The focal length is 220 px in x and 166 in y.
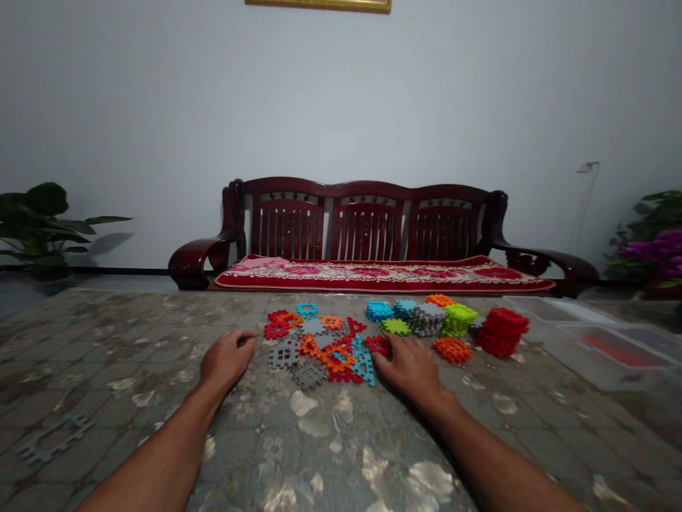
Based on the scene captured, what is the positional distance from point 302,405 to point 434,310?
33.7cm

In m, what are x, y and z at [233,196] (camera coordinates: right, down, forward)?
(-0.625, -0.456, 1.240)

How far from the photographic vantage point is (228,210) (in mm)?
1292

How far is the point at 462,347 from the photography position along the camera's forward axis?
0.468 m

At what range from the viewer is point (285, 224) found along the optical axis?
4.483ft

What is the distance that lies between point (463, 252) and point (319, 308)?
1.325 meters

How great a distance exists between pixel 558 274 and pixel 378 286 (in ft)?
2.887

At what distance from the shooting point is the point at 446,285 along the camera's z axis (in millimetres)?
1066

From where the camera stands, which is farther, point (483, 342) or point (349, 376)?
point (483, 342)

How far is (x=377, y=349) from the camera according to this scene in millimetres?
454

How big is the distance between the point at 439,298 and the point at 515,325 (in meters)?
0.154

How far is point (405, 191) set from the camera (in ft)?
4.657

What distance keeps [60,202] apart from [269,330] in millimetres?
1716

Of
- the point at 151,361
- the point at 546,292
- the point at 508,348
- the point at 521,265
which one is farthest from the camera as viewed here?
the point at 521,265

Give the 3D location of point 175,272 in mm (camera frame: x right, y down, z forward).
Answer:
(-661, 89, 839)

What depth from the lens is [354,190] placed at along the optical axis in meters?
1.404

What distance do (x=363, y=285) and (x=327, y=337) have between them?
0.538 m

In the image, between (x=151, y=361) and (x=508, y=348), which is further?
(x=508, y=348)

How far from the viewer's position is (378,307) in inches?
22.15

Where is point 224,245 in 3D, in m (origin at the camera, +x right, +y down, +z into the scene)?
(-0.651, -0.080, 1.196)

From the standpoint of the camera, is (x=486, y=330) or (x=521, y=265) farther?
(x=521, y=265)

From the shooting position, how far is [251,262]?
4.043ft

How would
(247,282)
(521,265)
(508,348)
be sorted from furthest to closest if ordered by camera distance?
1. (521,265)
2. (247,282)
3. (508,348)
